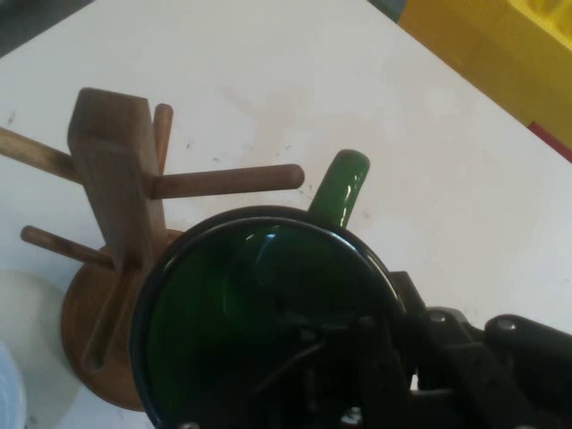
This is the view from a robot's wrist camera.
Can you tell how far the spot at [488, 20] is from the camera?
The depth is 79.8 centimetres.
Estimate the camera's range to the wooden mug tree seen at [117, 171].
Estimated at 19.1 centimetres.
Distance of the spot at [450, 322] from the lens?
Around 13.8 centimetres.
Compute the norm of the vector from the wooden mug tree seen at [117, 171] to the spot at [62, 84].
I get 36.8 centimetres.
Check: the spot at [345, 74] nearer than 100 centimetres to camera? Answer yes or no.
Yes.
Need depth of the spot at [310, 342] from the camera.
The spot at [310, 342] sits about 13.4 centimetres away.
